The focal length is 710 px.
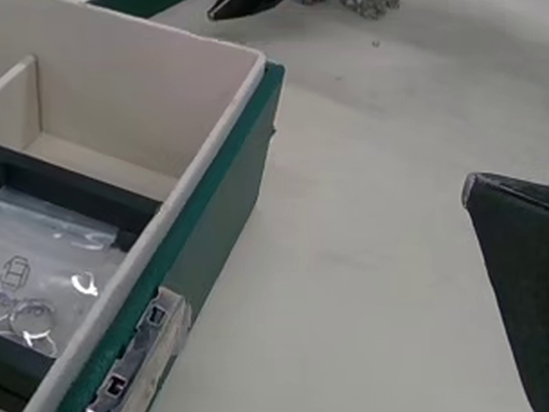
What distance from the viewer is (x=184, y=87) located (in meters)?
0.224

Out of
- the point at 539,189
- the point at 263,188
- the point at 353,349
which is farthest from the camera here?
the point at 263,188

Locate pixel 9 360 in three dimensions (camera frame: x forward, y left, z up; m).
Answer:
(0.167, 0.063, -0.037)

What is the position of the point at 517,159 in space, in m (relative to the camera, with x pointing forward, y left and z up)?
(0.298, -0.094, 0.019)

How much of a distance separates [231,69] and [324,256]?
0.069 meters

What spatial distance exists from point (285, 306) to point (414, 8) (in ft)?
0.738

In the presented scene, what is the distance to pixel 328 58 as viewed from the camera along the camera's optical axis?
0.333 m

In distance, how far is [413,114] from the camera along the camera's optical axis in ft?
1.021

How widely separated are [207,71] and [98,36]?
0.039 metres

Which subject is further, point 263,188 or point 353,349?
point 263,188

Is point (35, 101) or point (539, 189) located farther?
point (35, 101)

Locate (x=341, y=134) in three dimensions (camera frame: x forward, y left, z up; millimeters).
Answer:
(292, -26, 29)

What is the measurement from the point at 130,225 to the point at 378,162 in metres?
0.109

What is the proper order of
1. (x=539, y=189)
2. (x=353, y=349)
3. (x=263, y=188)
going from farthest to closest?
(x=263, y=188) → (x=353, y=349) → (x=539, y=189)

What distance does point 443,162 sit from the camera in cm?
28.8

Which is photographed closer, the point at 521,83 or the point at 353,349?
the point at 353,349

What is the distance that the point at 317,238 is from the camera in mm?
245

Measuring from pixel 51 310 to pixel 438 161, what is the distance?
0.535 ft

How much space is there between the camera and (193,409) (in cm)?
19.0

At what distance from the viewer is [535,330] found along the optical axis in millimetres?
91

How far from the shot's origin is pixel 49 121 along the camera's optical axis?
0.245 m

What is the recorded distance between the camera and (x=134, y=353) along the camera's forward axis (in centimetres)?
13.4

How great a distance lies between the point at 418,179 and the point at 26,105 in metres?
0.147
